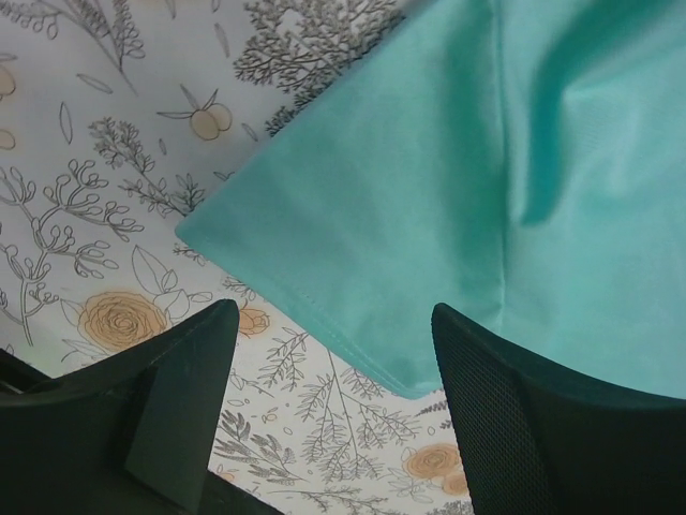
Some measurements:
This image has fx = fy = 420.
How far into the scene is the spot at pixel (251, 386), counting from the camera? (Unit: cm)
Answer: Around 22.5 centimetres
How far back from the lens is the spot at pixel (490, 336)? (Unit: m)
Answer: Around 0.108 metres
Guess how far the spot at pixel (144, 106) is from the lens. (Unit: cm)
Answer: Around 14.4 centimetres
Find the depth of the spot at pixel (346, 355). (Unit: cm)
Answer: Around 21.2 centimetres
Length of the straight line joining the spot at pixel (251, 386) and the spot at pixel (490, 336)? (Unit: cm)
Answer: Around 15.2 centimetres
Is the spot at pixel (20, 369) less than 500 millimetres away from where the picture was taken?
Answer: Yes
